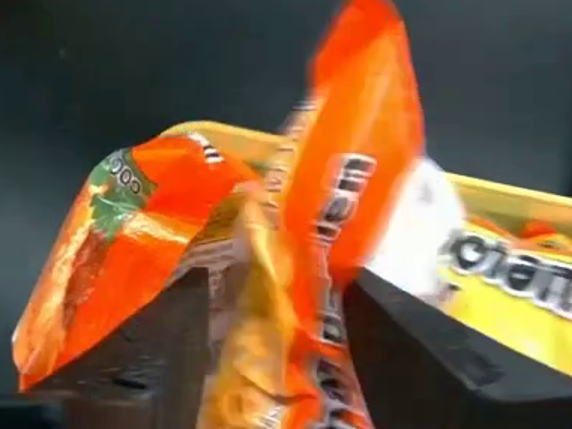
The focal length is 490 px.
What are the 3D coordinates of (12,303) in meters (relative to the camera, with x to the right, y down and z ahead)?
(-0.119, 0.039, 0.203)

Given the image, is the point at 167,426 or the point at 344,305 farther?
the point at 344,305

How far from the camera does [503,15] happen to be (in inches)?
8.34

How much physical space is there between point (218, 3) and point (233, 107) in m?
0.04

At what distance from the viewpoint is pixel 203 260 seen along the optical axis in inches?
3.90

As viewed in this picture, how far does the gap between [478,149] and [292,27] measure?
0.09 m

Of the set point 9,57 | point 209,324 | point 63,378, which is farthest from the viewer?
point 9,57

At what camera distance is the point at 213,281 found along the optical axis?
0.314 ft

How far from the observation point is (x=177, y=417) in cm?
7.3

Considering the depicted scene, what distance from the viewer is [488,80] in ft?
0.70

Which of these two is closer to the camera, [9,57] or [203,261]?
[203,261]

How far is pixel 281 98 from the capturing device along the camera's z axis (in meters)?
0.21

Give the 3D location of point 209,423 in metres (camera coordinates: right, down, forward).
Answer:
(-0.015, 0.039, 0.091)

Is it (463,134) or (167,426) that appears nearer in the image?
(167,426)

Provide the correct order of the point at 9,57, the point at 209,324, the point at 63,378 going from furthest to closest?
1. the point at 9,57
2. the point at 209,324
3. the point at 63,378

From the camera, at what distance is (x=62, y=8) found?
19.5 centimetres

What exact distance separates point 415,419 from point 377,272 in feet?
0.10

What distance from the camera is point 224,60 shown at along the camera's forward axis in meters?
0.20

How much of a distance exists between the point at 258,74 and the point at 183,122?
0.04 metres

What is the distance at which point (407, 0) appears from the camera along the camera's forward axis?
208 millimetres

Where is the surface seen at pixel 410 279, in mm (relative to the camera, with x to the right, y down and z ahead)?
(26, 14, 107)

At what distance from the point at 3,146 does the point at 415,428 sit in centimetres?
19.5

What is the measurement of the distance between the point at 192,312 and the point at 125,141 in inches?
5.46
